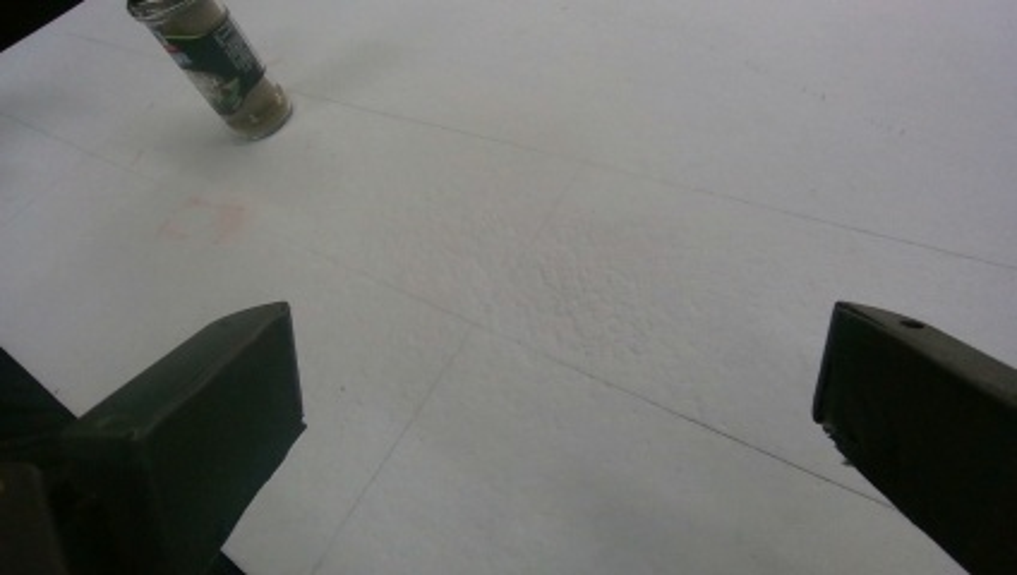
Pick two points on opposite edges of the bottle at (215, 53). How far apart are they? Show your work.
Real size ≈ 3.6 cm
Opposite edges: (189, 77), (241, 31)
Size in the image = √((241 - 189)² + (77 - 31)²) = 69 px
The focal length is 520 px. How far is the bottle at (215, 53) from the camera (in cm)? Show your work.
Depth = focal length × real size / size in the image = 520 × 3.6 / 69 = 27.1 cm
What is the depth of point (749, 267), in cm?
19.1
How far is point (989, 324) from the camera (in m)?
0.163
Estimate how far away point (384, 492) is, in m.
0.172
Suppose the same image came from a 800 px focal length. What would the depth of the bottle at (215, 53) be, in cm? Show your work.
Depth = focal length × real size / size in the image = 800 × 3.6 / 69 = 41.7 cm
